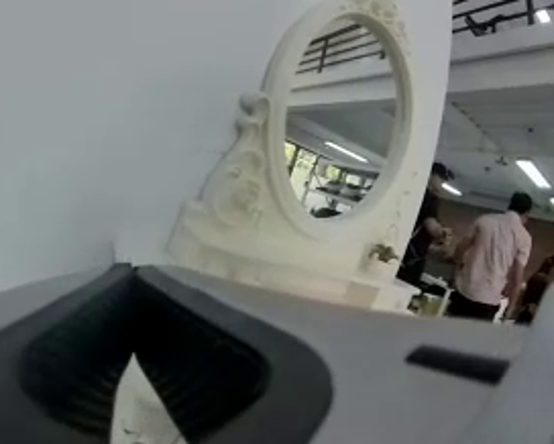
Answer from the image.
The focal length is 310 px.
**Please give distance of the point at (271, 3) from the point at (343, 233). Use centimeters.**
64.8cm

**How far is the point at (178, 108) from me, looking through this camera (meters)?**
0.628m

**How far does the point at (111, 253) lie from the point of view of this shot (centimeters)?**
64.6cm

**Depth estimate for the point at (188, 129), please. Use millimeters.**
656mm

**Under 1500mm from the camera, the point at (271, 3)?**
yep

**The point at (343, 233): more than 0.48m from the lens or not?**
yep

